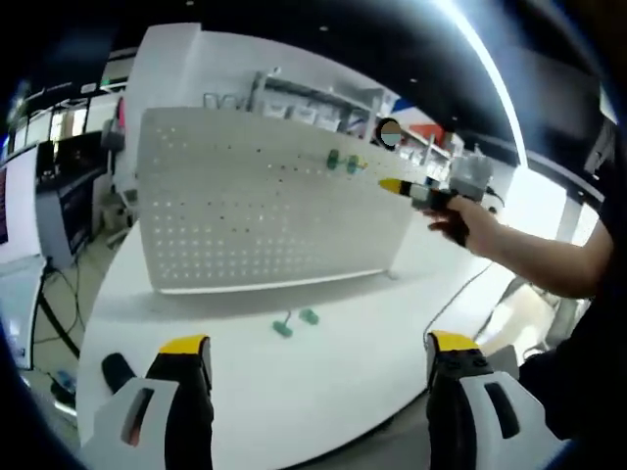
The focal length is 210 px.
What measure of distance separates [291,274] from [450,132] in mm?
5197

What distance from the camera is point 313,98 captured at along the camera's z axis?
2354 millimetres

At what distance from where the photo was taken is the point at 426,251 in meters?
0.975

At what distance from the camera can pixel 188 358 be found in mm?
69

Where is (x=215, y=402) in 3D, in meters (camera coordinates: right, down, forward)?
(-0.149, 0.239, 0.207)

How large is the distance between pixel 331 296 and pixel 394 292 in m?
0.210

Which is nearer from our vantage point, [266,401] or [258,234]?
[266,401]

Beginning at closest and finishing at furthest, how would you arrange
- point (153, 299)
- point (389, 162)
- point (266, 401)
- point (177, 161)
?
1. point (266, 401)
2. point (177, 161)
3. point (153, 299)
4. point (389, 162)

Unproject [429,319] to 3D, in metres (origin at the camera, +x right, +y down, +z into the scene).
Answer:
(0.314, 0.223, 0.489)

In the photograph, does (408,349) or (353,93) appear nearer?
(408,349)

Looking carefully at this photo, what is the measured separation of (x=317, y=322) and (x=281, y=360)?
12.6 cm

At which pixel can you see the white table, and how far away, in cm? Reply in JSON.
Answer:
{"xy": [323, 392], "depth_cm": 27.4}

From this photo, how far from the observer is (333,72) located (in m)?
2.352

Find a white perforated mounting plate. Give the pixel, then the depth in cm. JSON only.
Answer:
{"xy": [255, 215], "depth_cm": 38.4}

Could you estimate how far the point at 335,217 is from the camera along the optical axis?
47.7cm

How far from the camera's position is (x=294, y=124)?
0.330 metres

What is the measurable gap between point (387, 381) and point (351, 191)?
407mm

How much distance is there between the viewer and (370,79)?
2611mm

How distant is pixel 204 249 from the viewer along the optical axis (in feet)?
1.193
